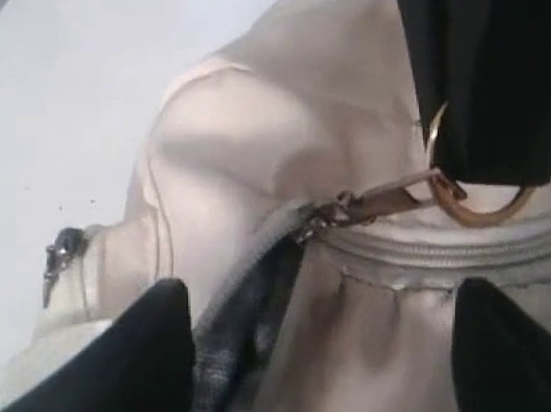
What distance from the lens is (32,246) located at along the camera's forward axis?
0.441 m

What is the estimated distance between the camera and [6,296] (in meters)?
0.423

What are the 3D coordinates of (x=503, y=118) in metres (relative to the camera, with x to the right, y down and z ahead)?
(0.046, -0.018, 0.129)

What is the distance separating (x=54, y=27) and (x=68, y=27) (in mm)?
18

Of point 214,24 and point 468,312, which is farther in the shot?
point 214,24

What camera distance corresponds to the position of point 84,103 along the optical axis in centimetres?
51.5

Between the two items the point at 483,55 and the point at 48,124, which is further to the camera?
the point at 48,124

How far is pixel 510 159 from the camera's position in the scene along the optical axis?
0.440 feet

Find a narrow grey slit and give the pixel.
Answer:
(238, 307)

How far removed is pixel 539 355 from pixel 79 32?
0.560 m

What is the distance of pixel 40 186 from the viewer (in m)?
0.474

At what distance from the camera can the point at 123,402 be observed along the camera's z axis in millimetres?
86

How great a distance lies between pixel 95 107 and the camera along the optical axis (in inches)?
19.98

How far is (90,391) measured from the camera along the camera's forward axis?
0.084m

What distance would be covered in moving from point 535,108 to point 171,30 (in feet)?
1.465

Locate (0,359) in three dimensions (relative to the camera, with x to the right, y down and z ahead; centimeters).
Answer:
(-15.5, 8.6, 39.6)

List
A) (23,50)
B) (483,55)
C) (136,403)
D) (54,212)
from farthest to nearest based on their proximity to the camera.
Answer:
(23,50) → (54,212) → (483,55) → (136,403)

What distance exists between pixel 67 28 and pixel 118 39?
0.224 feet
